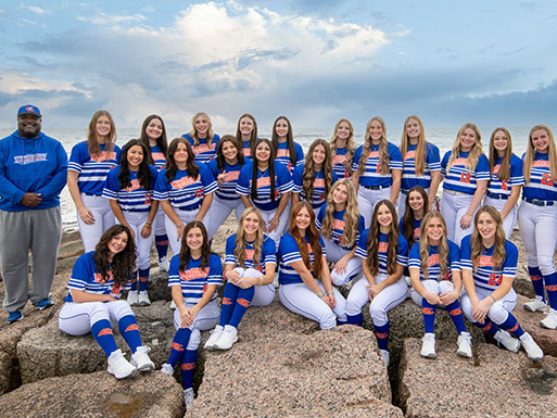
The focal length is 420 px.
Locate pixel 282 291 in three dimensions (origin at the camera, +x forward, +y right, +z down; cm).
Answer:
(475, 6, 91)

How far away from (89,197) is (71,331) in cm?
158

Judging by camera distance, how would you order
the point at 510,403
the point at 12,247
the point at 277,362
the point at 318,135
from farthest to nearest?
the point at 318,135, the point at 12,247, the point at 277,362, the point at 510,403

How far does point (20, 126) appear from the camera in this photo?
5.09 metres

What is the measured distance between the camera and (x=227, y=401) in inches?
126

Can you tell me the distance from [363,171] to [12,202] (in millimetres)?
4219

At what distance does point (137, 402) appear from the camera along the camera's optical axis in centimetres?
348

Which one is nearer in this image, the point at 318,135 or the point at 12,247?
the point at 12,247

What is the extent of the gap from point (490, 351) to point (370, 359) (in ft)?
4.20

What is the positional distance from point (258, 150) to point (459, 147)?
258 cm

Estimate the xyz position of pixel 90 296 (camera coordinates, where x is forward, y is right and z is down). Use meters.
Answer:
(4.31, -1.82, 0.85)

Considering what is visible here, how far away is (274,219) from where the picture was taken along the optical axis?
548 centimetres

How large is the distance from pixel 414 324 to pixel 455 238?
4.85ft

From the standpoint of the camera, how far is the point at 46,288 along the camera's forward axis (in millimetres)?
5464

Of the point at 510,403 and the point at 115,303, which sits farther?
the point at 115,303

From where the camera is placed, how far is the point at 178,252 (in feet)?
16.1

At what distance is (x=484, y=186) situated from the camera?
5107mm

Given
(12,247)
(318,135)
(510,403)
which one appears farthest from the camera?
(318,135)

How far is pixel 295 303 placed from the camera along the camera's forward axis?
15.0ft

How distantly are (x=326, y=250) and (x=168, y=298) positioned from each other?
7.27 ft

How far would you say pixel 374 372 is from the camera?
3.36m

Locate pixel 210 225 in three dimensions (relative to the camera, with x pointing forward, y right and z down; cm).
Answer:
(561, -88, 21)
